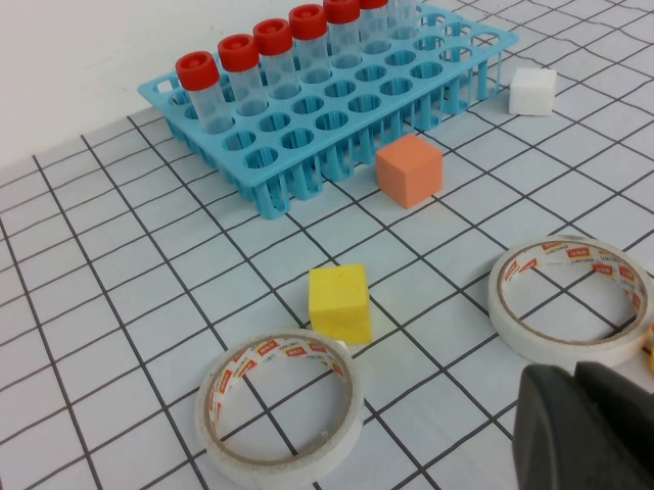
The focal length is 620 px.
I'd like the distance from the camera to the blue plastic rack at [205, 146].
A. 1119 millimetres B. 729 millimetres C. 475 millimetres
C
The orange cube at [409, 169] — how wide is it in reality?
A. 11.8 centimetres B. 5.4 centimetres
B
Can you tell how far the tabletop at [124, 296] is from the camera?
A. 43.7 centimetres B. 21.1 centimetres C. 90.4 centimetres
A
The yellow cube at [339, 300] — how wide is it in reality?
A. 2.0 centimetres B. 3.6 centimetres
B
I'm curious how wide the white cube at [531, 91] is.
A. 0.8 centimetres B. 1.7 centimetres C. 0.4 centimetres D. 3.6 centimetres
D
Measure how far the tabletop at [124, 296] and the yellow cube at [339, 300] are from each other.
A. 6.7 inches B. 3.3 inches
A
